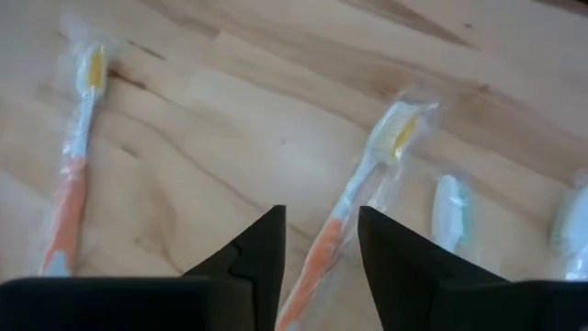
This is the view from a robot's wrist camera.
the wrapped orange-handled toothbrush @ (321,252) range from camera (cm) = 14.4
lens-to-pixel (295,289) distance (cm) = 14.2
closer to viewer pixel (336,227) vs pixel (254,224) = pixel (254,224)
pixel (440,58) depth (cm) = 15.6
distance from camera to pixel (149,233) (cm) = 15.6
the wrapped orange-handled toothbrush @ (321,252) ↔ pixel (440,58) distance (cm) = 11.8
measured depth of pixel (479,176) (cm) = 14.2
